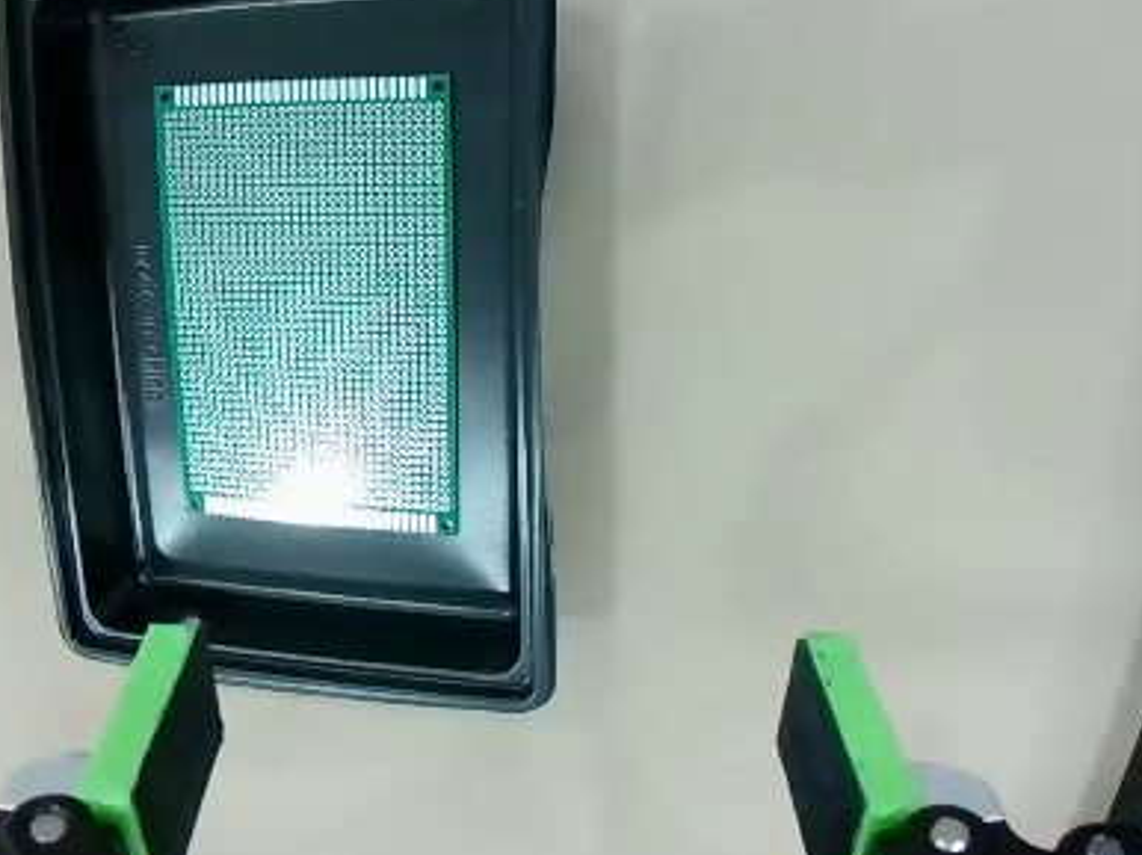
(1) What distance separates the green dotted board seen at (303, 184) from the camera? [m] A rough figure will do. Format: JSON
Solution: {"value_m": 0.26}
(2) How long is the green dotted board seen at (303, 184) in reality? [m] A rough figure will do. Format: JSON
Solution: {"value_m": 0.12}
